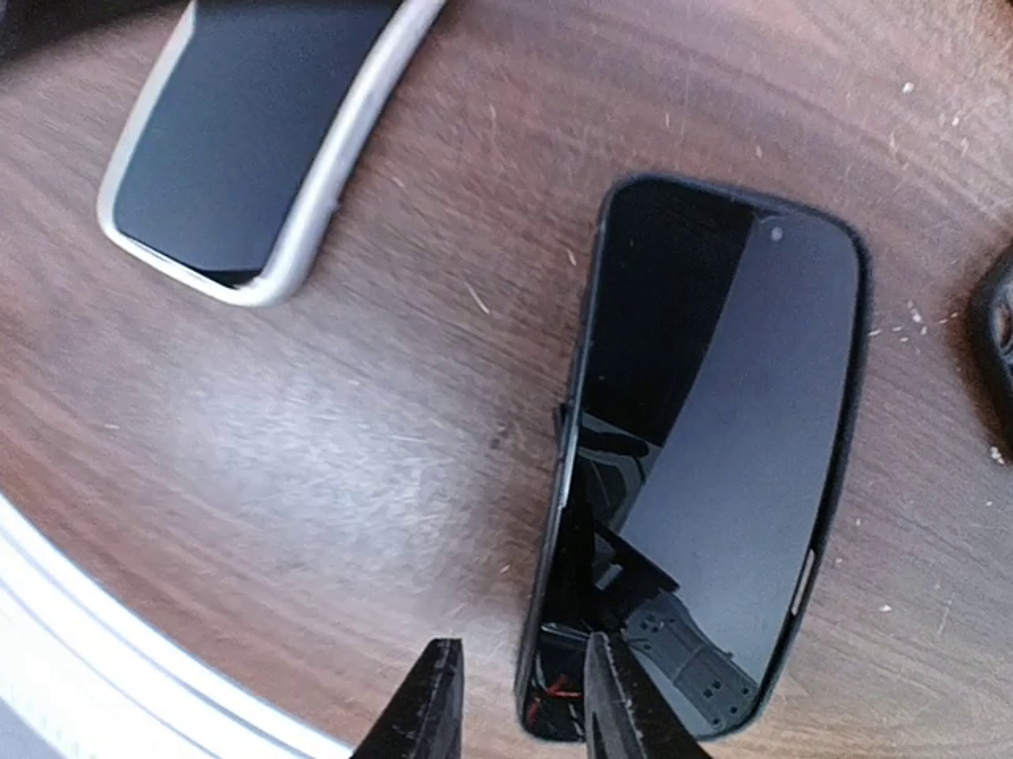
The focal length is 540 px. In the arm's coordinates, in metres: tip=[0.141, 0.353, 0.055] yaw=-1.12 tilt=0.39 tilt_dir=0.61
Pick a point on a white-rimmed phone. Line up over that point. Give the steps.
White-rimmed phone: at (265, 94)
Going straight down, the gripper lands at: (531, 591)
Gap right in the picture ~ -0.067 m
Gap up in the picture ~ 0.132 m
Picture right, in the arm's axes = (cos(yaw), sin(yaw)) = (cos(-1.12), sin(-1.12)) = (0.436, -0.900)
Picture up, in the arm's axes = (-sin(yaw), cos(yaw)) = (0.900, 0.436)
Move = gap right * picture right + gap up * picture up = -0.067 * (0.436, -0.900) + 0.132 * (0.900, 0.436) = (0.090, 0.118) m
New position = tip + move = (0.141, 0.353) + (0.090, 0.118) = (0.231, 0.471) m
Length of the move = sqrt(0.090**2 + 0.118**2) = 0.148 m
Already lined up (within 0.02 m)? 0.148 >= 0.02, so no
